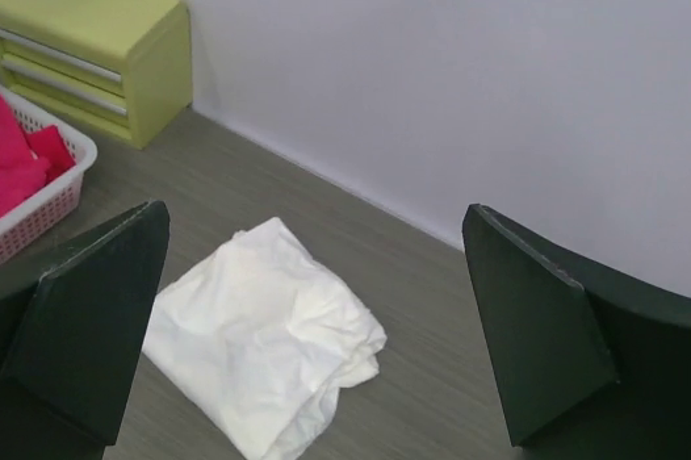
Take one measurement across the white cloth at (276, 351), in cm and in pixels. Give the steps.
True size: about 23.7 cm
Edge pixels: (194, 267), (334, 411)
Apparent size = sqrt((334 - 194)^2 + (411 - 267)^2) = 201 px
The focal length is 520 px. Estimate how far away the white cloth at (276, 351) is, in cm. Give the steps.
Depth = focal length * true size / apparent size = 520 * 23.7 / 201 = 61.3 cm
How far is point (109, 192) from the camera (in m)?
0.725
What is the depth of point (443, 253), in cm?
72.6
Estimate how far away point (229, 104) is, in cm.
85.9
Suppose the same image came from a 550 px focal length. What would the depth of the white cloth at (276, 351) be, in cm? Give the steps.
Depth = focal length * true size / apparent size = 550 * 23.7 / 201 = 64.9 cm
